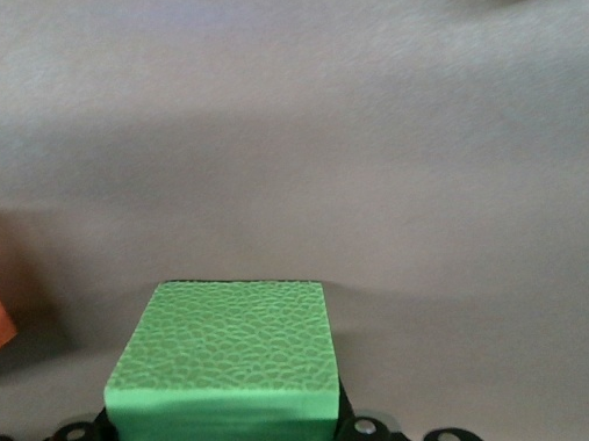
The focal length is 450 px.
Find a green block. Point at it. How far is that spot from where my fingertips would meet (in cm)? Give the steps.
Where the fingertips would meet: at (234, 383), depth ≈ 16.4 cm
Green block: at (221, 395), depth ≈ 11.5 cm
Ahead = object depth - fingertip depth = 11.5 - 16.4 = -4.9 cm
Right of the fingertips ≈ 0.0 cm
Down from the fingertips ≈ -1.5 cm
Total distance = √(ahead² + right² + down²) = √((-4.9)² + 0.0² + (-1.5)²) = 5.1 cm
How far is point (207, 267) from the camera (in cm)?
17.0
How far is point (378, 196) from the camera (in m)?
0.158
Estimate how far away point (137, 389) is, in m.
0.115
